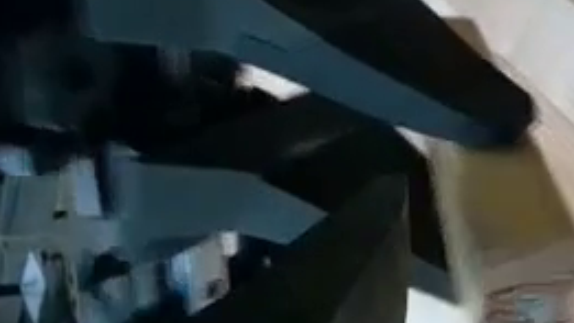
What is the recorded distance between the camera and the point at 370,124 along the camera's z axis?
0.158m

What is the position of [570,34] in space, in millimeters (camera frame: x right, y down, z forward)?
(128, -57, 303)

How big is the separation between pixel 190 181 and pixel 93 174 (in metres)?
0.027

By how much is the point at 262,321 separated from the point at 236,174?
3.14 inches

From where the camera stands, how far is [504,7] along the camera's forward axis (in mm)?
340

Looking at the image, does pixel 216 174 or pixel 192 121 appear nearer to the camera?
pixel 216 174

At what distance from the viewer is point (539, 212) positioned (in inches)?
4.25

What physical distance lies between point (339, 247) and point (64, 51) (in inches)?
3.88

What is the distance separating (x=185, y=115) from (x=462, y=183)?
0.076 m

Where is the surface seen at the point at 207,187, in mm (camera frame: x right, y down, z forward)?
(-15, 5, 150)

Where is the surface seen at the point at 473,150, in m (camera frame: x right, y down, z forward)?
(0.031, -0.002, 0.116)

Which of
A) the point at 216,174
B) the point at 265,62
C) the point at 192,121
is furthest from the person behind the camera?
the point at 192,121

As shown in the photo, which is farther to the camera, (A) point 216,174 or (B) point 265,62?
(A) point 216,174

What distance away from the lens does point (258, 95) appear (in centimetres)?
18.2

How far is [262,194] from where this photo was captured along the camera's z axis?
14.5 cm

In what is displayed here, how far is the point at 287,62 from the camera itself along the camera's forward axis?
123 mm

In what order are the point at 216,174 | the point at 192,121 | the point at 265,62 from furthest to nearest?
the point at 192,121, the point at 216,174, the point at 265,62

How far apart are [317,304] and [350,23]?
0.065 meters

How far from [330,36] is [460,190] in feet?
0.108

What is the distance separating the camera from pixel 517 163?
0.115 metres

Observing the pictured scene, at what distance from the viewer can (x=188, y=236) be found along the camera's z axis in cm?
15.9

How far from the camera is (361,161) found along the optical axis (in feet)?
0.487
